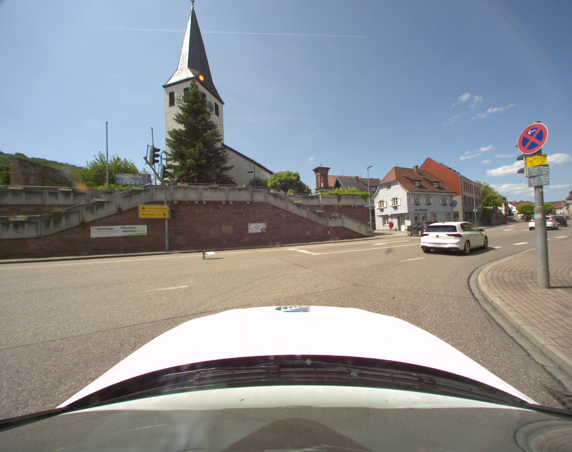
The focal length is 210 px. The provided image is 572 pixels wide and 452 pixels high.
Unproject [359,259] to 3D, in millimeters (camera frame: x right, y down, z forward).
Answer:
(2922, 1438, 8977)

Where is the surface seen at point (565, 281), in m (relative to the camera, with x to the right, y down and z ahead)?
(6.06, 1.23, 4.70)

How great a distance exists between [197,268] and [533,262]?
1133 cm

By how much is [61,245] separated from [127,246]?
3781mm

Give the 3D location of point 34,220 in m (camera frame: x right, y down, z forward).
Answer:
(-17.25, -0.26, 14.44)

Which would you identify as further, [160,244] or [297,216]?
[297,216]

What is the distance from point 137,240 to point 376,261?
17316 millimetres

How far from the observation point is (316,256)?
33.5ft

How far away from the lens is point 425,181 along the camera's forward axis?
34.3 metres

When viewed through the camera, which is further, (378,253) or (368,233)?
(368,233)

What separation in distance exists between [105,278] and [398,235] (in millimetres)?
25860

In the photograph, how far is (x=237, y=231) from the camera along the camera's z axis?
64.4ft

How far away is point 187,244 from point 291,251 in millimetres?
10137

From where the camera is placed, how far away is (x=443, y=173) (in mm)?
41798

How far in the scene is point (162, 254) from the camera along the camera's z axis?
53.1 feet

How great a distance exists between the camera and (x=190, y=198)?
17.6m

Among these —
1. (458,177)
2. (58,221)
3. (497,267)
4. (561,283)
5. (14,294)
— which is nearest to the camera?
(561,283)

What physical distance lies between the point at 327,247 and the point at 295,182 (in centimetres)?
1546

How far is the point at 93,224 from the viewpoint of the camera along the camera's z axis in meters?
15.7

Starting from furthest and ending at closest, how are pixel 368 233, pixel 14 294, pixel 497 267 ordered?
1. pixel 368 233
2. pixel 497 267
3. pixel 14 294

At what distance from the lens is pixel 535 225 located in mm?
22118

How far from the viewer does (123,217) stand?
53.6 ft

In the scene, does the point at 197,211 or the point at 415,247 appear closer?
the point at 415,247
